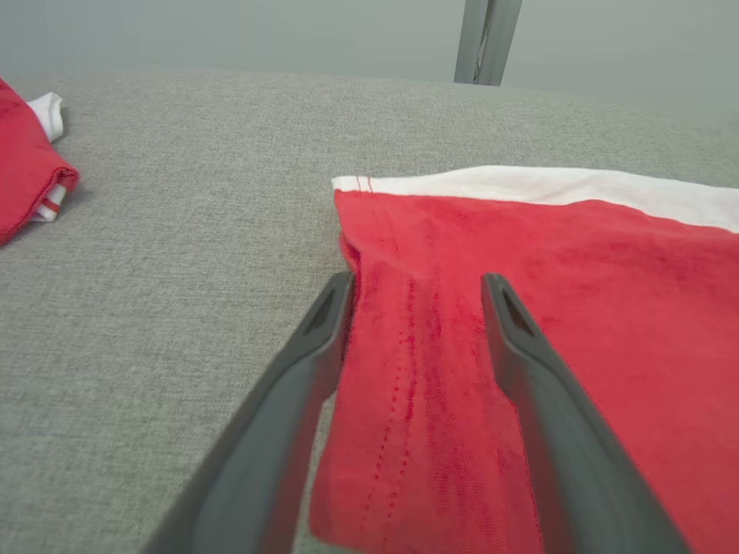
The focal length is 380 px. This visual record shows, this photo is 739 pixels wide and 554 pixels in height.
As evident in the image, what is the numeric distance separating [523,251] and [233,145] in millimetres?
173

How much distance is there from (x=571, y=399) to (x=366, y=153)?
0.182 metres

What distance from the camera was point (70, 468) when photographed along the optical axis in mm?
121

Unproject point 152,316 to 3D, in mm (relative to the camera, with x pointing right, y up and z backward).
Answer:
(-83, -15, -152)

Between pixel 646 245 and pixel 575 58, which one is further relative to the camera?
pixel 575 58

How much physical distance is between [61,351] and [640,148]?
1.062 feet

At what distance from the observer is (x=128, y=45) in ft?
1.783

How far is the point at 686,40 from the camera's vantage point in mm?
491

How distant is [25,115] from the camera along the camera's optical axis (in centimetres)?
21.4

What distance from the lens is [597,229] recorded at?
5.90 inches

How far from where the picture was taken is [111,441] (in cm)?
12.6

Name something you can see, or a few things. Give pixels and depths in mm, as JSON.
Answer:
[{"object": "garment", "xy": [645, 323], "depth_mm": 134}]

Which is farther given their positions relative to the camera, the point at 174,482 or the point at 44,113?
the point at 44,113

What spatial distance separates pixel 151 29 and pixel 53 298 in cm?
54.4

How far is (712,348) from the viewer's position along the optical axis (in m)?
0.128

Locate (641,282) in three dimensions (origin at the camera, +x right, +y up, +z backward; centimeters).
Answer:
(11.1, -0.2, -14.1)

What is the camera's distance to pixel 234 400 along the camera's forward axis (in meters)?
0.132
